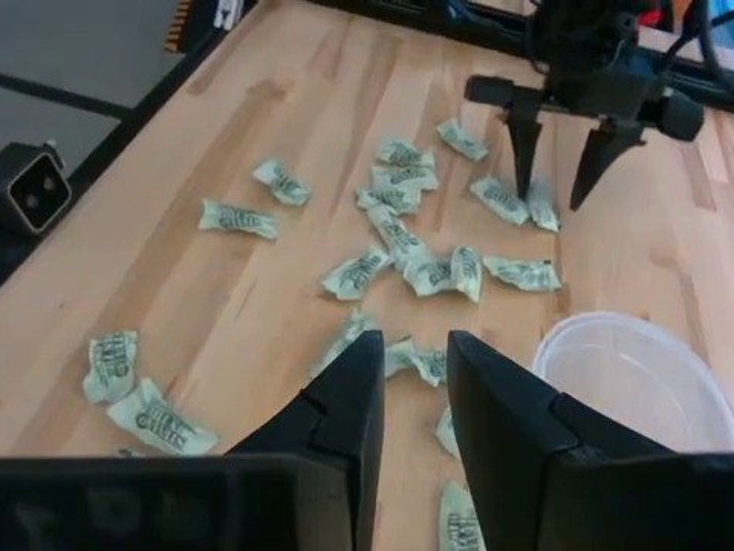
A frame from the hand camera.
Assess if pixel (643, 380) is at a larger distance from the camera than pixel (367, 482). (yes/no) Yes.
distance from camera to pixel (246, 170)? Measure in cm. Digits only. 42
Find the depth of pixel (23, 57). Measure in cm. Digits only. 159
Quick one: depth of pixel (20, 101)? Measure in cm. Digits only. 147
Tell me how far into the scene pixel (77, 479) sits, measured from the camera. Measure in cm. Digits only. 4
I need the actual distance from pixel (23, 57) to pixel (246, 170), not the on-screen one. Measure in cm. Digits only. 164
